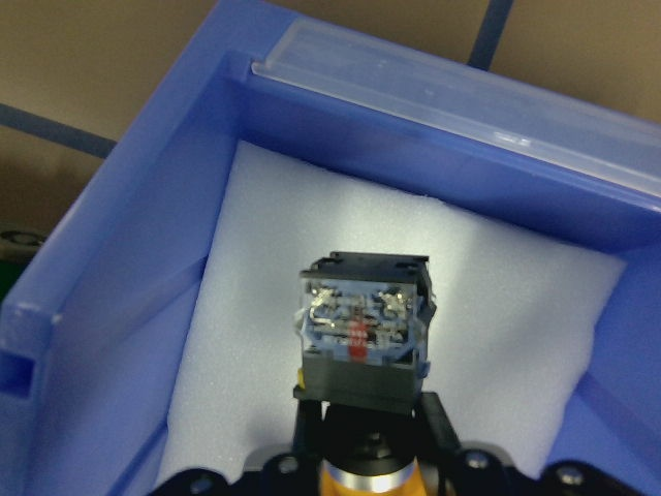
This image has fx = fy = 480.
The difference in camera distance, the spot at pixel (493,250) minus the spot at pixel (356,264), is 5.7 centimetres.
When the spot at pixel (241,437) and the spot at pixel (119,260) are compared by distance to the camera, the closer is the spot at pixel (119,260).
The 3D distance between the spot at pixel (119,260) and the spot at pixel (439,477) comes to 9.9 centimetres.
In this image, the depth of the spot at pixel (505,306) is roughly 21.1 centimetres.
